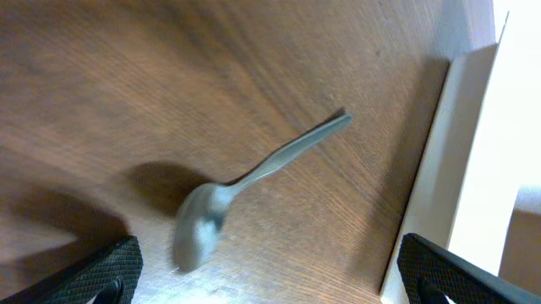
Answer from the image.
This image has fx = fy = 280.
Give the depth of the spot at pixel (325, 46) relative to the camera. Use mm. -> 159
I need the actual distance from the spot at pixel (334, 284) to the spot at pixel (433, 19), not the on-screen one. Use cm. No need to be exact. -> 26
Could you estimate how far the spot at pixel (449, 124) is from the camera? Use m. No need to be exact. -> 0.27
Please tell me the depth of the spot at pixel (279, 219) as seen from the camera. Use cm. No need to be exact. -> 15
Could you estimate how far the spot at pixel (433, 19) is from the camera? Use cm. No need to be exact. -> 26
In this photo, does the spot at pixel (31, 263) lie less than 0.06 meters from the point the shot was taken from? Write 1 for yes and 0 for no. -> 0
